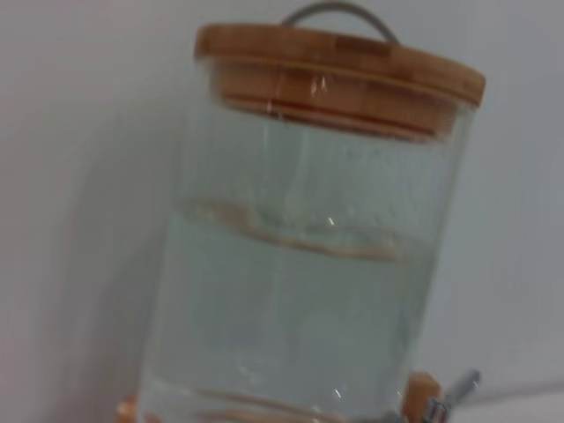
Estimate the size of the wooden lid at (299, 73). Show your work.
Actual span ≈ 12.5 cm
Endpoints: (195, 53), (459, 104)
Span in the image = √((459 - 195)² + (104 - 53)²) = 269 px
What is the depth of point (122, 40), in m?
0.342
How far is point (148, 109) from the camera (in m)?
0.355
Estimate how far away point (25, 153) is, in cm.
33.9
